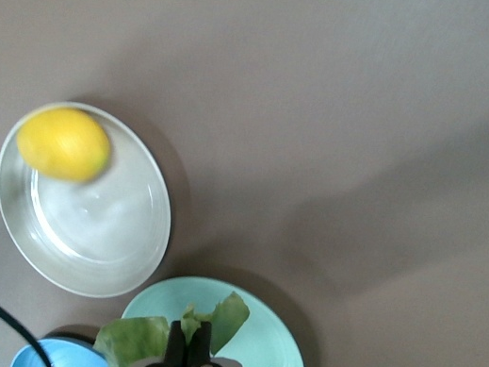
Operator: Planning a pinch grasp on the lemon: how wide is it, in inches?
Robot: about 3.3 inches
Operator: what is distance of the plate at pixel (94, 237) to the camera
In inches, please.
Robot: about 14.7 inches
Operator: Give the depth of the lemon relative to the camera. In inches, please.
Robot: about 12.5 inches
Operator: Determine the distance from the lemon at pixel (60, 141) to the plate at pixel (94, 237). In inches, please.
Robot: about 4.1 inches
